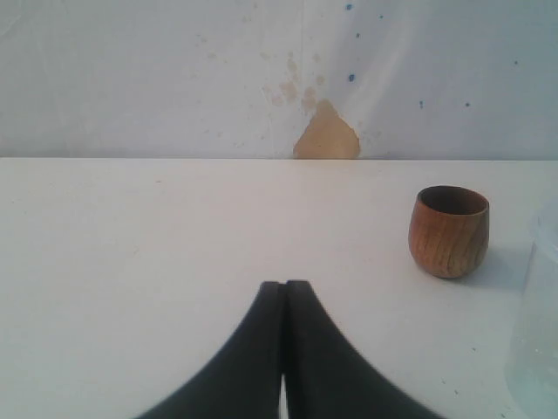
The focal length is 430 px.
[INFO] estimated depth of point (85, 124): 68.3 centimetres
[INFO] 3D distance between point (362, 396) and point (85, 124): 70.7 centimetres
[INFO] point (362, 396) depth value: 6.6 centimetres
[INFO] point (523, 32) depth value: 56.5 centimetres
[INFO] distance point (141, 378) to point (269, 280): 13.3 centimetres
